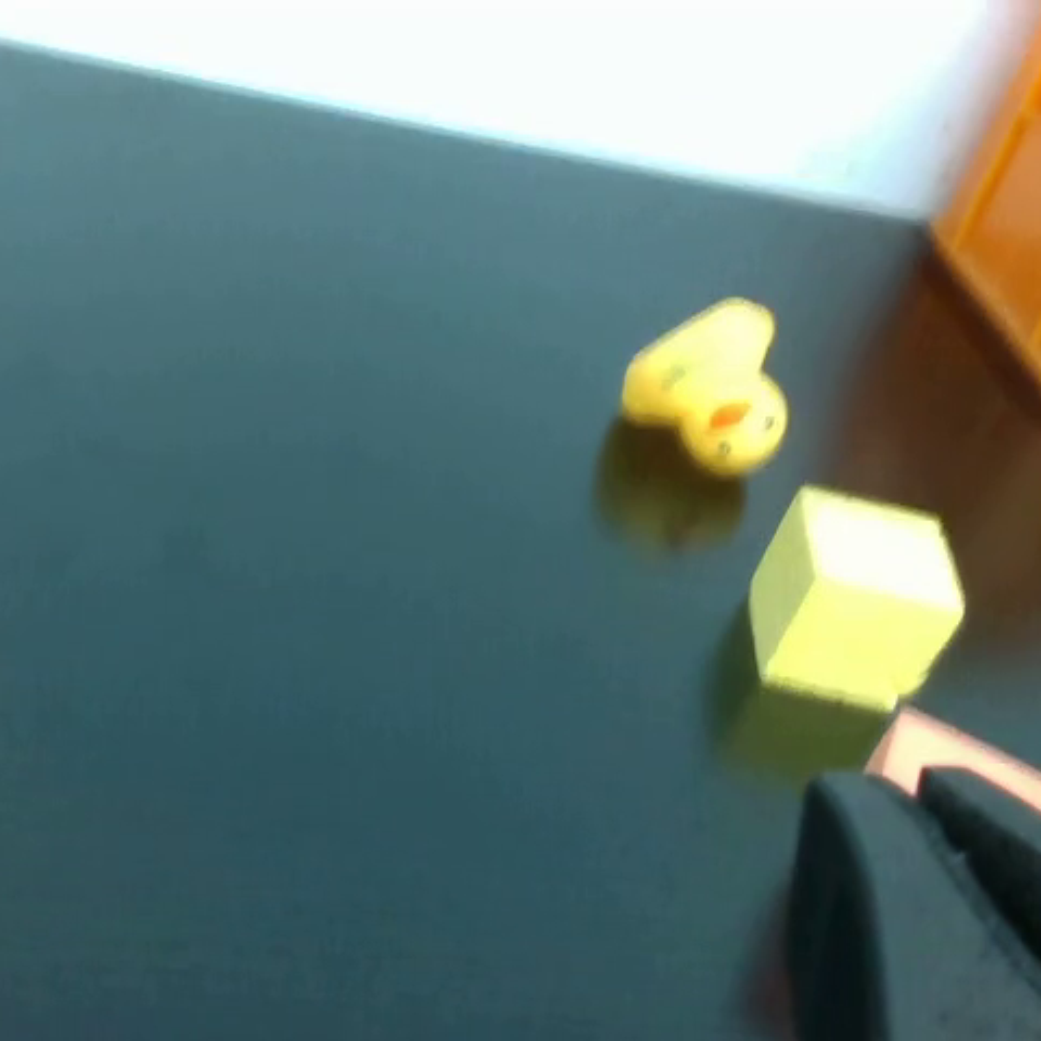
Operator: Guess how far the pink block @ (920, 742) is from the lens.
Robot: 272 mm.
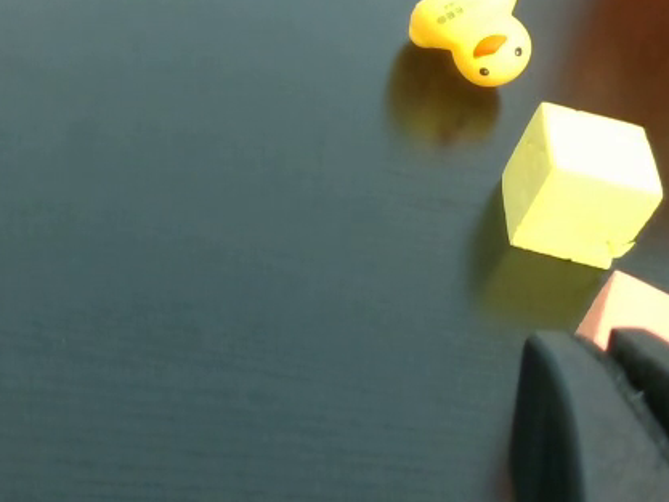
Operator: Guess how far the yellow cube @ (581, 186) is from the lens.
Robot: 312 mm.
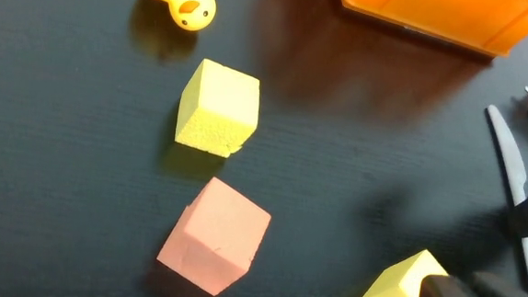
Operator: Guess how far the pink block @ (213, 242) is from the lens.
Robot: 260 mm.
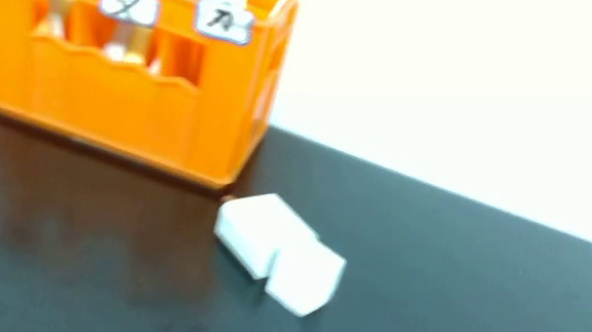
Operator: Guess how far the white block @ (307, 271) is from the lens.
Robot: 392 mm.
